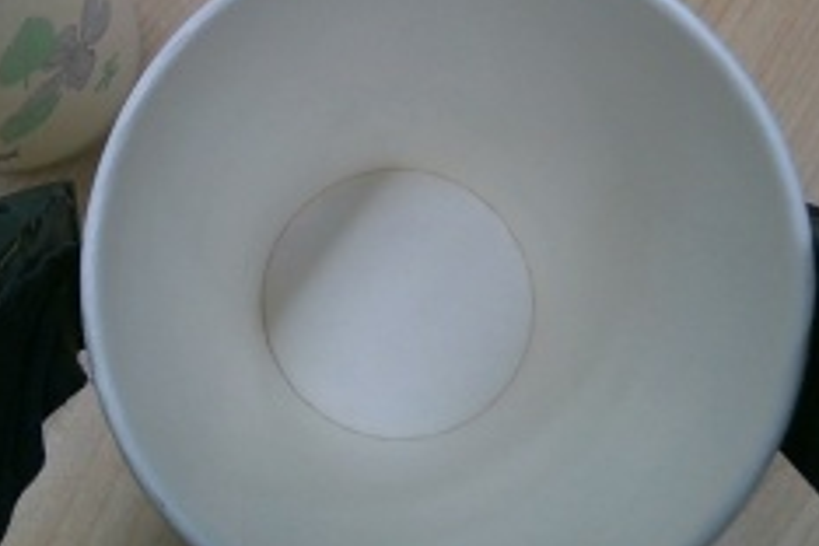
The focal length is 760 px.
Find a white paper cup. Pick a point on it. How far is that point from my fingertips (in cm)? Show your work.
Where the fingertips would meet: pixel (378, 227), depth ≈ 11.2 cm
White paper cup: pixel (449, 239), depth ≈ 15.3 cm
Forward = object depth - fingertip depth = 15.3 - 11.2 = 4.1 cm
Right of the fingertips ≈ 1.8 cm
Down from the fingertips ≈ 0.3 cm
Total distance = √(forward² + right² + down²) = √(4.1² + 1.8² + 0.3²) = 4.5 cm
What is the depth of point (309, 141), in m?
0.119
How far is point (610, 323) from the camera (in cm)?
10.2
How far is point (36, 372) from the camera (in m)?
0.081
